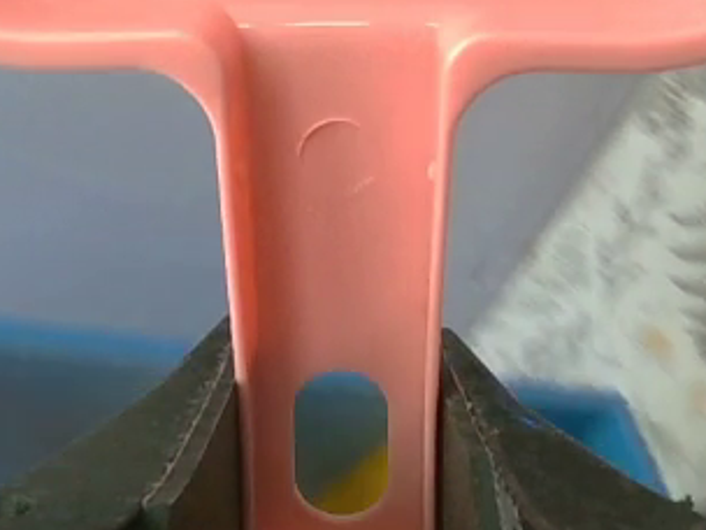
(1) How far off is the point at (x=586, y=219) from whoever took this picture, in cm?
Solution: Its depth is about 58 centimetres.
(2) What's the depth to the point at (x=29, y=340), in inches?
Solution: The point at (x=29, y=340) sits about 12 inches away.
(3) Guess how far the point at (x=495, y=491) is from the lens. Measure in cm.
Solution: 8 centimetres or so.
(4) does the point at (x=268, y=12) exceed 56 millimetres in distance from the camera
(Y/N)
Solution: Y.
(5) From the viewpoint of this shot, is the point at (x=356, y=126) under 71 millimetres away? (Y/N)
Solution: N.
